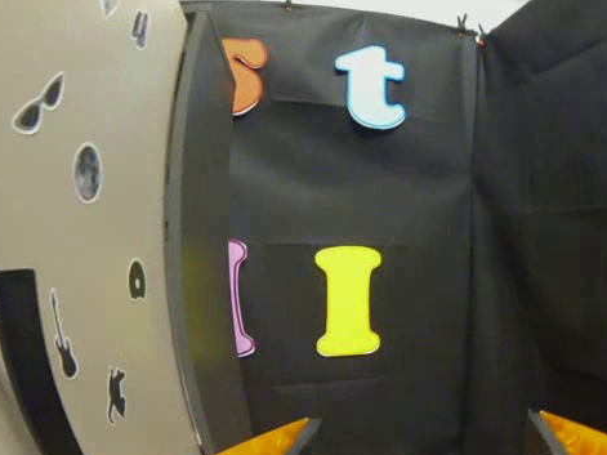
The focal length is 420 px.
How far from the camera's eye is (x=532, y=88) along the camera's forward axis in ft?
2.588

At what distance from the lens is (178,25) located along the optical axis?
41.8 cm

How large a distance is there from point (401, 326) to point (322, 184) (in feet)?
1.537

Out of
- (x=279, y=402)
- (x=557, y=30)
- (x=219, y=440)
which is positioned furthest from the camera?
(x=279, y=402)

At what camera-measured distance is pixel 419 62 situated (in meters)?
1.053

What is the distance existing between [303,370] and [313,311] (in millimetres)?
180

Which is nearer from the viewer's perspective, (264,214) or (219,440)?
(219,440)

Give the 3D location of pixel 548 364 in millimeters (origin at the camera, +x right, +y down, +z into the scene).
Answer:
(509, 342, 728)

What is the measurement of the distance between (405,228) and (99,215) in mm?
868

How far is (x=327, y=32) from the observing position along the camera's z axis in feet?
3.315

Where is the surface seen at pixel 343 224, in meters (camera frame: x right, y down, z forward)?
(0.099, -0.007, 1.021)

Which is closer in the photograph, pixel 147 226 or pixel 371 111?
pixel 147 226

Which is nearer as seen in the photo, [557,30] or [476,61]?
[557,30]

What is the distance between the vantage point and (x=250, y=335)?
3.212 feet

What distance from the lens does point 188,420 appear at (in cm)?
43.3

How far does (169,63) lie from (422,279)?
2.859ft

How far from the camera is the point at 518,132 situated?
85.6 cm

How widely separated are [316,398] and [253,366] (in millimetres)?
197

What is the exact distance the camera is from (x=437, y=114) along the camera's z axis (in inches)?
41.74

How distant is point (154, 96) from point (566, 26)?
79.8cm

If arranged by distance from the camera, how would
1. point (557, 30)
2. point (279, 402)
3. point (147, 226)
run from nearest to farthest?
point (147, 226) → point (557, 30) → point (279, 402)

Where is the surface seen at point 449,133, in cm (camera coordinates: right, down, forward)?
(39.3, -30.1, 106.6)

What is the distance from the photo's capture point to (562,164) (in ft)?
2.282
